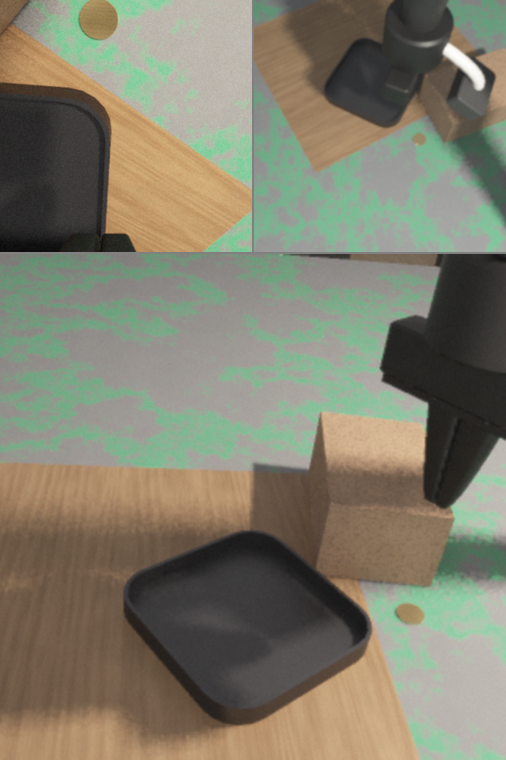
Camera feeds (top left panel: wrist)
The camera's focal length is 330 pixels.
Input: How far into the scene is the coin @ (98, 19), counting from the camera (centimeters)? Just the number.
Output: 19.1
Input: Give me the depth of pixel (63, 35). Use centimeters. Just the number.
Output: 19.7
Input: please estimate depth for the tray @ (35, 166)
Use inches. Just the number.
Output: 9.3
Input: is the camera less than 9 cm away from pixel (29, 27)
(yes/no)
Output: no
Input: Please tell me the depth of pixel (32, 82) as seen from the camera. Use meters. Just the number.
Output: 0.211
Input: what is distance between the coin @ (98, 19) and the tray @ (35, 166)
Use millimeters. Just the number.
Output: 111
